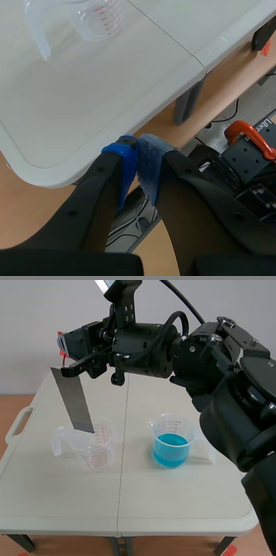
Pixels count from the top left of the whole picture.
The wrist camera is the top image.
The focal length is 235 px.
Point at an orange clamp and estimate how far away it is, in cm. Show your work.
Pixel: (248, 136)
Edge pixels: (227, 128), (275, 149)
Size in pixels = sqrt((275 - 227)**2 + (149 - 128)**2) = 52 px
Physical size ~ 10.0 cm
Distance from the camera = focal length * physical size / size in pixels = 235 * 10.0 / 52 = 45.2 cm
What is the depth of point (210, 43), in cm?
30.4
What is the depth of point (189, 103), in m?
0.415
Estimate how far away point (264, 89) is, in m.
1.166
